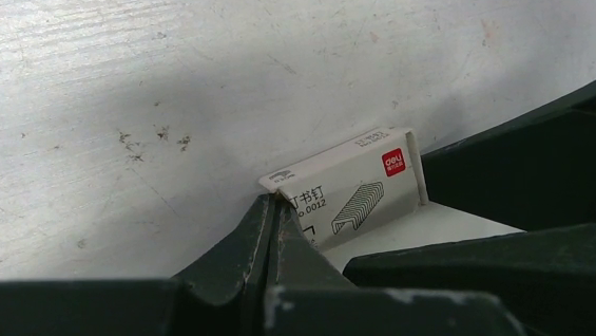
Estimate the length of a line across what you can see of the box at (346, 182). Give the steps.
True span ≈ 3.2 cm
Edges: (332, 148), (367, 231)
Span in the image = √((367 − 332)² + (231 − 148)²) = 90 px
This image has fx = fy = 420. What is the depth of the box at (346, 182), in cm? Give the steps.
Depth = focal length × true span ÷ span in the image = 420 × 3.2 ÷ 90 = 14.9 cm
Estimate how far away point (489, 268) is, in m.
0.088
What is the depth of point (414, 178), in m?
0.152
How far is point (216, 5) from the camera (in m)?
0.133
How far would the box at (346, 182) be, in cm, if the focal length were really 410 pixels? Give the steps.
Depth = focal length × true span ÷ span in the image = 410 × 3.2 ÷ 90 = 14.6 cm
